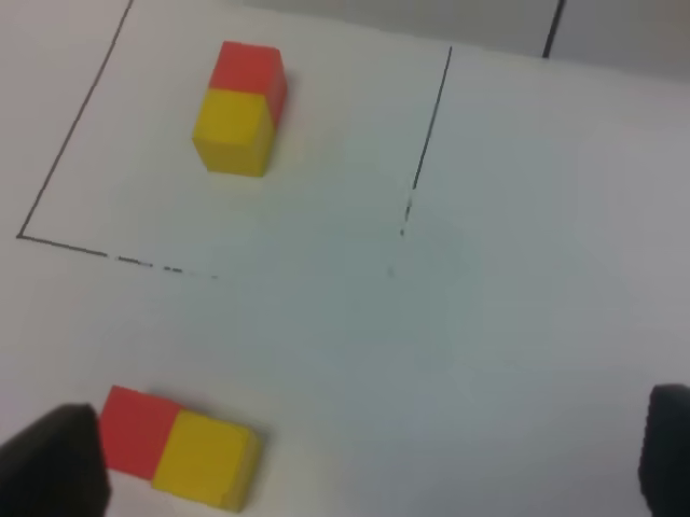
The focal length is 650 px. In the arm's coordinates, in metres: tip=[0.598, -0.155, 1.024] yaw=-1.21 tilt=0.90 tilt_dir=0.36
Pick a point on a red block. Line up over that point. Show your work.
Red block: pixel (135, 422)
Spot straight below the gripper: below the picture
Gap right in the picture ≈ -0.109 m
Gap up in the picture ≈ 0.067 m
Picture right, in the arm's axes = (cos(yaw), sin(yaw)) = (cos(-1.21), sin(-1.21)) = (0.353, -0.936)
Picture up, in the arm's axes = (-sin(yaw), cos(yaw)) = (0.936, 0.353)
Move = gap right · picture right + gap up · picture up = -0.109 · (0.353, -0.936) + 0.067 · (0.936, 0.353) = (0.024, 0.126) m
Target = tip + move = (0.598, -0.155) + (0.024, 0.126) = (0.622, -0.029) m
Length of the move = √(0.024² + 0.126²) = 0.128 m
Already lined up (within 0.02 m)? 0.128 ≥ 0.02, so no
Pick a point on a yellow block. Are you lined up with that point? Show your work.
Yellow block: pixel (209, 460)
Spot straight below the gripper: below the picture
Gap right in the picture ≈ -0.068 m
Gap up in the picture ≈ 0.046 m
Picture right, in the arm's axes = (cos(yaw), sin(yaw)) = (cos(-1.21), sin(-1.21)) = (0.353, -0.936)
Picture up, in the arm's axes = (-sin(yaw), cos(yaw)) = (0.936, 0.353)
Move = gap right · picture right + gap up · picture up = -0.068 · (0.353, -0.936) + 0.046 · (0.936, 0.353) = (0.019, 0.080) m
Target = tip + move = (0.598, -0.155) + (0.019, 0.080) = (0.617, -0.075) m
Length of the move = √(0.019² + 0.080²) = 0.082 m
Lined up (within 0.02 m)? 0.082 ≥ 0.02, so no
